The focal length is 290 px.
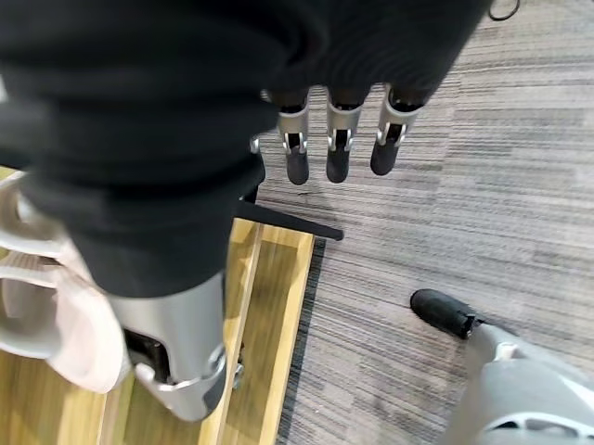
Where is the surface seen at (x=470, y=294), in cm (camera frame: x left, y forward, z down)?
(-35.1, 54.8, 10.8)

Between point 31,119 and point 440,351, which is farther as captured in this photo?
point 440,351

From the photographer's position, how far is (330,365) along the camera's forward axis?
0.66 meters

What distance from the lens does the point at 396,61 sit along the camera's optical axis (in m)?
0.06

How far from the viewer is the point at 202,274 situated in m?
0.07

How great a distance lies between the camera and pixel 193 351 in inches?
3.05

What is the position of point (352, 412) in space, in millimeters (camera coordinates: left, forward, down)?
(-150, 631, 379)

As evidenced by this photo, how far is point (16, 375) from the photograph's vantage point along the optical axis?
1.249 feet

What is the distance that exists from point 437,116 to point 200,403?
0.68m

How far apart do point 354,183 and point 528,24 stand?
425 millimetres

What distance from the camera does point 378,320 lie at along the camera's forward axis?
62.3cm

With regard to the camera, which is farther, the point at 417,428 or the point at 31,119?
the point at 417,428

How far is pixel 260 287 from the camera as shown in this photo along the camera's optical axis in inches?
25.14

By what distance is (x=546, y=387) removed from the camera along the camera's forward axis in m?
0.26

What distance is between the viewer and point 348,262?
0.67m

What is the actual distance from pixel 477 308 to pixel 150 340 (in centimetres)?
62.3

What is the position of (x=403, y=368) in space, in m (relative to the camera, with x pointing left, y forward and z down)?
(-0.244, 0.592, 0.267)

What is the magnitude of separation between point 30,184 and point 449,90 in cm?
72.2

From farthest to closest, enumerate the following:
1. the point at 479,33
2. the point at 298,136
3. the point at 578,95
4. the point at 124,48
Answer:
the point at 479,33 > the point at 578,95 > the point at 298,136 > the point at 124,48

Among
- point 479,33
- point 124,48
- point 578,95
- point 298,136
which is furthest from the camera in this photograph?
point 479,33

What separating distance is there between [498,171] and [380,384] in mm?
478

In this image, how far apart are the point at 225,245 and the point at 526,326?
63.5 centimetres

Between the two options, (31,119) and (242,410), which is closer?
(31,119)
